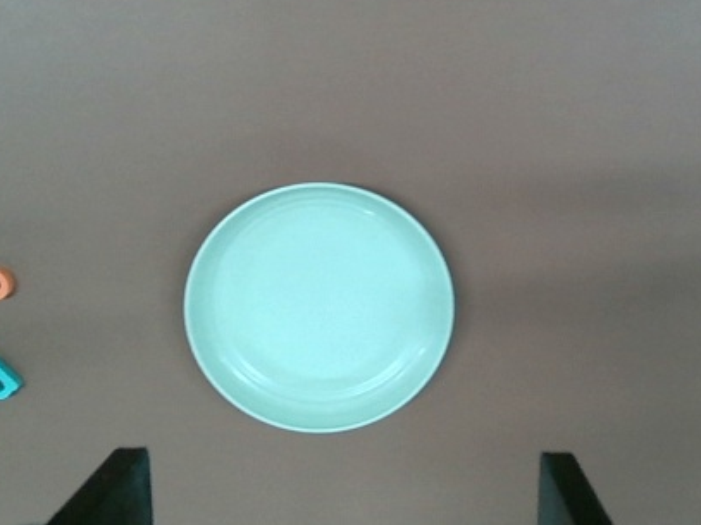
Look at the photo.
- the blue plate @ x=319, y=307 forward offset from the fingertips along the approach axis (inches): 13.8
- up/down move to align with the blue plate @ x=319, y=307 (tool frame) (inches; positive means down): 1.8
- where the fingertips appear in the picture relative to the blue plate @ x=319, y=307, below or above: below
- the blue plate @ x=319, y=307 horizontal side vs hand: left
